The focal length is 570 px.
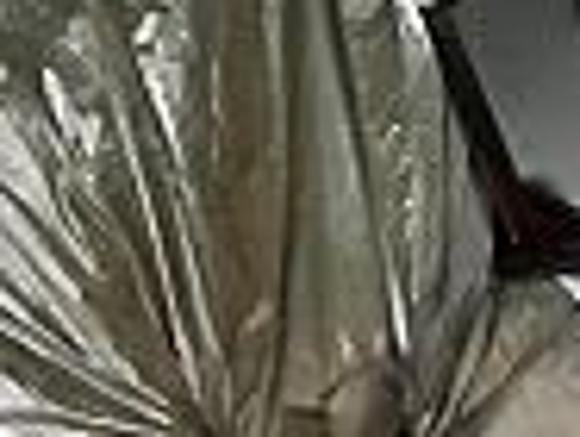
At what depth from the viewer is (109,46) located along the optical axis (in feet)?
0.47

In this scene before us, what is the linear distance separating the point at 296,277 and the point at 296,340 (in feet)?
0.05

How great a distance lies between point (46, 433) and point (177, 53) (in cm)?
10.9

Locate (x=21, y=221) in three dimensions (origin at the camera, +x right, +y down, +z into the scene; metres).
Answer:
(-0.070, 0.001, 0.140)

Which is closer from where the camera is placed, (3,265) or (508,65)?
(3,265)

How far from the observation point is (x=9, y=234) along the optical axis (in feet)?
0.46

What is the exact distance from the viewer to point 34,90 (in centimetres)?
15.5

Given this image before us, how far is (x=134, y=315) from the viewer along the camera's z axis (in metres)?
0.14

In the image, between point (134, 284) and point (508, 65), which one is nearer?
point (134, 284)

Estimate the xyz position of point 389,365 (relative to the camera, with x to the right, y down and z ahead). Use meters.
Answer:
(0.024, 0.036, 0.142)

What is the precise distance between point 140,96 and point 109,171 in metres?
0.02

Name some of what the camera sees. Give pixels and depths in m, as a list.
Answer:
- dark trash bag [102, 215]: 0.139 m

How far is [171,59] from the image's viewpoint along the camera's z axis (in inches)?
5.68

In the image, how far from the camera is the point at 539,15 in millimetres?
595

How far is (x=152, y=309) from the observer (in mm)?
144

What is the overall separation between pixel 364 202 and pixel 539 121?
46.0 centimetres

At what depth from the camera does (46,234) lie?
139mm
